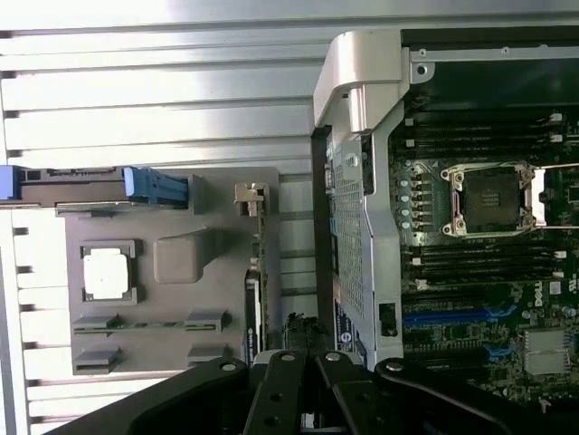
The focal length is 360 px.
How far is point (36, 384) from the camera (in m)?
0.37
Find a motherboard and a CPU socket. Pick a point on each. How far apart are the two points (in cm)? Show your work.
Motherboard: pixel (485, 180), depth ~ 35.8 cm
CPU socket: pixel (491, 201), depth ~ 35.9 cm
Difference across the image ~ 2.2 cm
Depth difference = 35.9 - 35.8 = 0.1 cm
Distance = sqrt(difference across the image**2 + depth difference**2) = sqrt(2.2**2 + 0.1**2) = 2.2 cm
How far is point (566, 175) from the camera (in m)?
0.36
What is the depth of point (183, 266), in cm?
22.6
